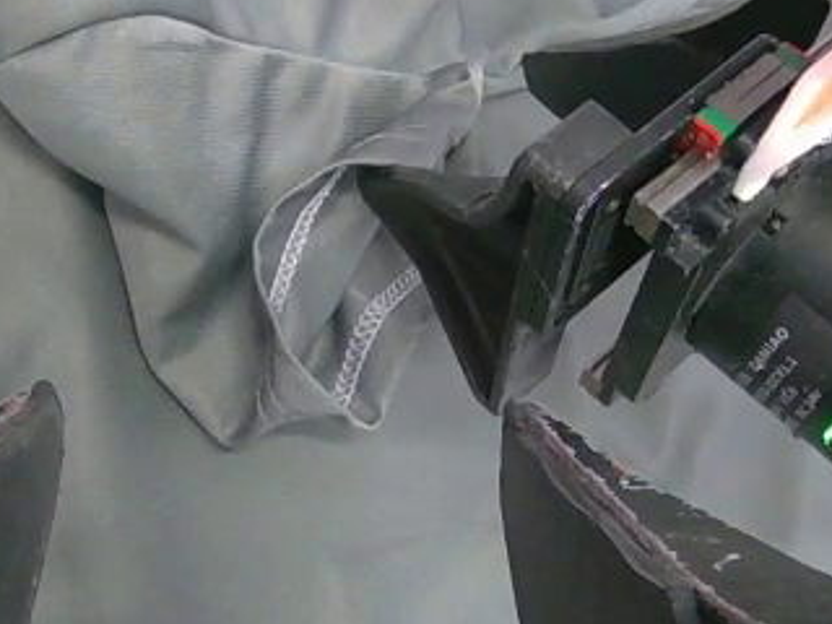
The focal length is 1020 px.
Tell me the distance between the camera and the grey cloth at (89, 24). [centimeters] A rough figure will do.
25 cm
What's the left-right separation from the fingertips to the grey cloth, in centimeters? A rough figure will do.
5 cm to the left
